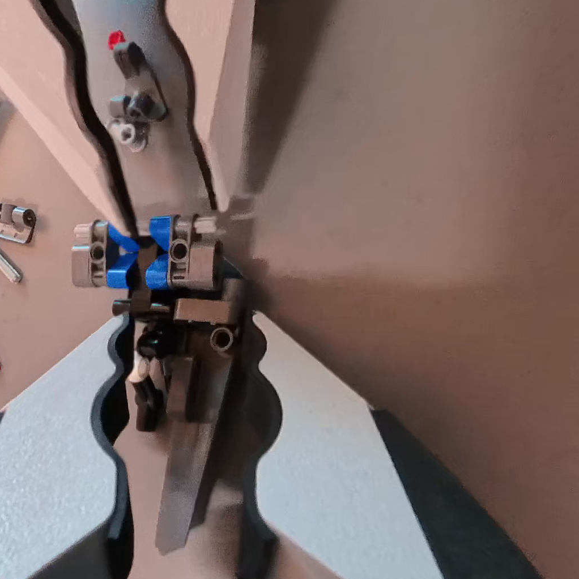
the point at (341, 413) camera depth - 94 mm
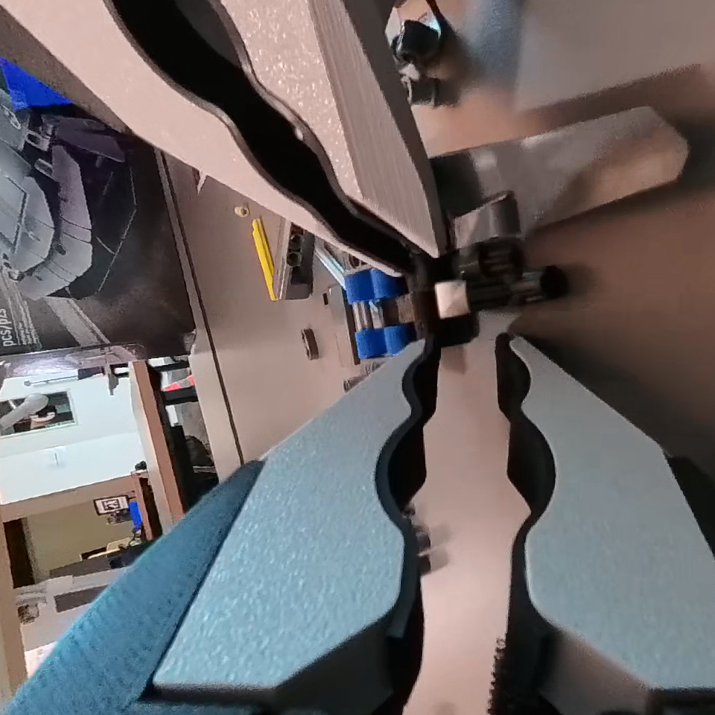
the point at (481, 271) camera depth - 134 mm
